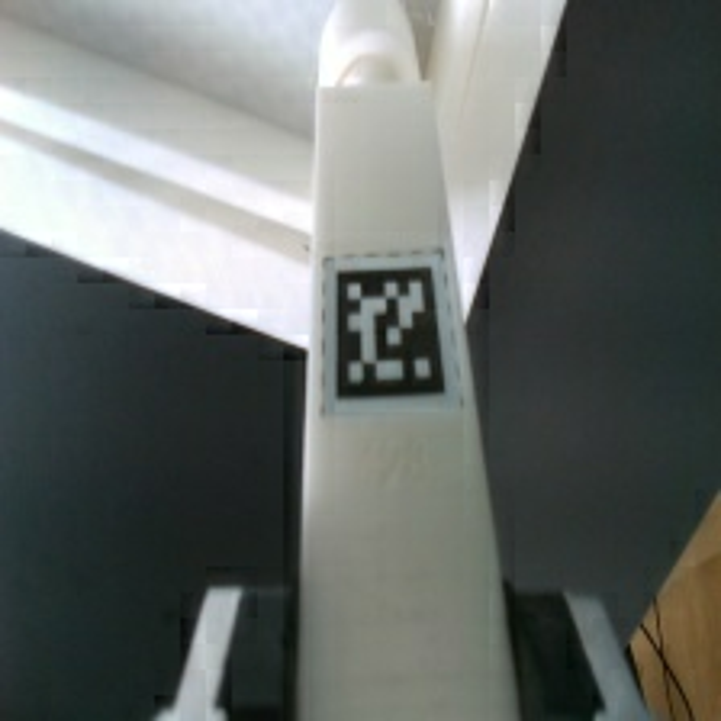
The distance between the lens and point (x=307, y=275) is 17 centimeters.
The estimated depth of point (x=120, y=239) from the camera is 17 centimeters.
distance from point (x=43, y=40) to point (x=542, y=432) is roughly 22 centimeters
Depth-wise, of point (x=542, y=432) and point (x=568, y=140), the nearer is point (x=568, y=140).
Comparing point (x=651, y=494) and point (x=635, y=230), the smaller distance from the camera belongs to point (x=635, y=230).
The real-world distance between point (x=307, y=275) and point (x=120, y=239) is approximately 6 centimeters.
